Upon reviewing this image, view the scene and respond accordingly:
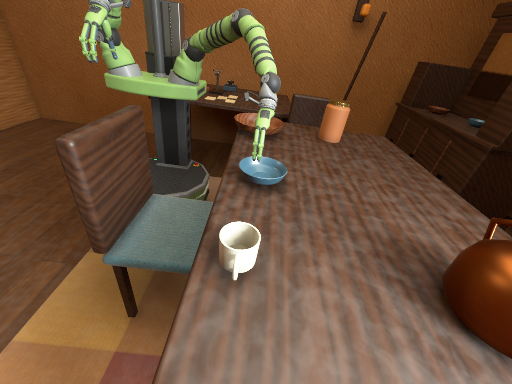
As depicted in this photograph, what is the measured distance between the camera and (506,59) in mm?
1832

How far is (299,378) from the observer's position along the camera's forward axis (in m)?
0.36

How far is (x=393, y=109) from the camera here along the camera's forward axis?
2.81 metres

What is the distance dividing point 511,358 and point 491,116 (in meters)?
1.68

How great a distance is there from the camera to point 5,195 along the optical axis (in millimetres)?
1720

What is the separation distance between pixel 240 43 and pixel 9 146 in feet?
8.48

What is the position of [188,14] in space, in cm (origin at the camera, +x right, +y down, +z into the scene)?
(-69.8, -183.5, 239.0)

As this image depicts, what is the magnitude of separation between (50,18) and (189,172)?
8.026 feet

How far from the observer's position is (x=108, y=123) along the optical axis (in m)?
0.79

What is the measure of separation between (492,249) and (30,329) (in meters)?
1.63

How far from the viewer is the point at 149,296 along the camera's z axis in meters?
1.20

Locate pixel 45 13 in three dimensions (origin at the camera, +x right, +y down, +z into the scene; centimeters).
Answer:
(-221.8, -188.1, 243.5)

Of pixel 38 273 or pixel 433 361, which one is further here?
pixel 38 273

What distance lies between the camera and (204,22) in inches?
95.28

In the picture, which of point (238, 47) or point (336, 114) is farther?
point (238, 47)

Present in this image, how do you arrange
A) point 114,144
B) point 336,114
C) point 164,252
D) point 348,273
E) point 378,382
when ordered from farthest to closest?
point 336,114 → point 164,252 → point 114,144 → point 348,273 → point 378,382

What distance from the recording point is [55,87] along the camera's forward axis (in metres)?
2.83

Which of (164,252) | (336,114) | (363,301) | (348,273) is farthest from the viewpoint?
(336,114)

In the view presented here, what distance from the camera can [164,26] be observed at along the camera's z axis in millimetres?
1375

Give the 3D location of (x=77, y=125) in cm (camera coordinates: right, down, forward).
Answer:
(-230.3, -85.8, 298.2)

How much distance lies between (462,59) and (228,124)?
2695 mm

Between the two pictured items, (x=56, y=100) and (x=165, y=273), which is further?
(x=56, y=100)

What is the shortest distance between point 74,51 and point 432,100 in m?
3.86
